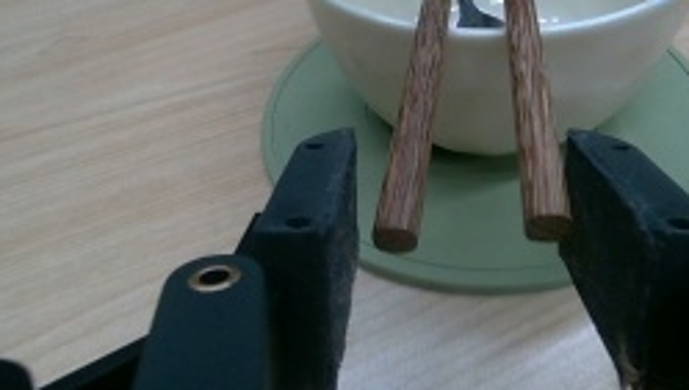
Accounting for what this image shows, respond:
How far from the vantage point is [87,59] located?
0.901 feet

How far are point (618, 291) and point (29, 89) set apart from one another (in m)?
0.259

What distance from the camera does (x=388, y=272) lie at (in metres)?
0.174

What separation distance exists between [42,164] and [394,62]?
0.149 m

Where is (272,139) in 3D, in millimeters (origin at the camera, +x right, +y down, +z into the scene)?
(-25, -20, 217)

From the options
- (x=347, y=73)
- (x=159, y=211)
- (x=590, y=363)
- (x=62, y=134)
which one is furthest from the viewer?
(x=62, y=134)

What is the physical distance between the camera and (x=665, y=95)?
202 millimetres

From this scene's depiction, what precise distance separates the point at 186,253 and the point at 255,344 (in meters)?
0.137

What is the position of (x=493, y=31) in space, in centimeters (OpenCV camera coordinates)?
(3.1, -3.4, 12.0)

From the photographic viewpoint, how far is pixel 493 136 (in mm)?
166

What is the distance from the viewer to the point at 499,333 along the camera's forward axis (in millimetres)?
159

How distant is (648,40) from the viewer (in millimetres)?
139

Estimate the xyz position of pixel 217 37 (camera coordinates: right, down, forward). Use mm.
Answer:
(-57, -72, 274)

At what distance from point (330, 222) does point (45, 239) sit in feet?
0.522

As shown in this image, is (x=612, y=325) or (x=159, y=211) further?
(x=159, y=211)

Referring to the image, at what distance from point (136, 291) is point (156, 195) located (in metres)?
0.039

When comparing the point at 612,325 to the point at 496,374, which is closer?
the point at 612,325

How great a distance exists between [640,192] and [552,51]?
6.4 cm

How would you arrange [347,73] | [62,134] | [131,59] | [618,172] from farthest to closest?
[131,59] → [62,134] → [347,73] → [618,172]

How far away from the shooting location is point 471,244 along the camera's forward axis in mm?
174

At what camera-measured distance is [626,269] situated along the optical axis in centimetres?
7.6

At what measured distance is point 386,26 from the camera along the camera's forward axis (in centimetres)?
13.8

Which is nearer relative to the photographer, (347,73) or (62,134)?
(347,73)
